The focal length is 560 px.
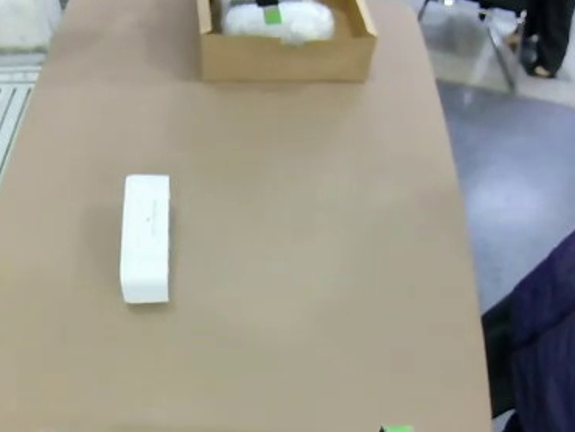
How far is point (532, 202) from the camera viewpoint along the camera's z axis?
76.88 inches

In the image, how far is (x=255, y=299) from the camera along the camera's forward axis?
613 mm

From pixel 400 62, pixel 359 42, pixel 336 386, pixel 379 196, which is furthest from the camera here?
pixel 400 62

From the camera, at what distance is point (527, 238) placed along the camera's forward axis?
1858 millimetres

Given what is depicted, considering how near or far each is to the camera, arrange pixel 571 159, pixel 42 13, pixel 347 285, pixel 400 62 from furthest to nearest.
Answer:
pixel 571 159, pixel 42 13, pixel 400 62, pixel 347 285

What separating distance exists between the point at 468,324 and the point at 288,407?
0.767 feet

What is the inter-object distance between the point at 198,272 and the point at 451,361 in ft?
0.98

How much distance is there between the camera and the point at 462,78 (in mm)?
2281

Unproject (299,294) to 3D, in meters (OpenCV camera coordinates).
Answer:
(0.013, 0.086, 0.623)

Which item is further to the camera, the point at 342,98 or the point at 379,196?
the point at 342,98

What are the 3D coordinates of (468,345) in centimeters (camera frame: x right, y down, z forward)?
(20.8, 14.1, 61.2)

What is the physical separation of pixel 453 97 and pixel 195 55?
63.39 inches

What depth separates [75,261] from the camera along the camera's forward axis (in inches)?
24.08

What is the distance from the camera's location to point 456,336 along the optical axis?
61.6 cm

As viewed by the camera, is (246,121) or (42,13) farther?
(42,13)

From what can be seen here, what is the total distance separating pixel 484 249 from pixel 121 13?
137.8 centimetres

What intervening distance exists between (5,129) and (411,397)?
0.77m

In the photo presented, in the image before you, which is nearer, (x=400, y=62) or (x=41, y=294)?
(x=41, y=294)

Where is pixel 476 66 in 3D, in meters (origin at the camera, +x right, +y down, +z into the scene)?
(0.832, -0.666, 2.349)

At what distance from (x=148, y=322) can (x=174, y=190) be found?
0.18 metres

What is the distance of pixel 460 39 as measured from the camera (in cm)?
244.2

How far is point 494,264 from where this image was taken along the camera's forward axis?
5.834 ft

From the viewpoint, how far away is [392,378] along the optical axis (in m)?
0.58
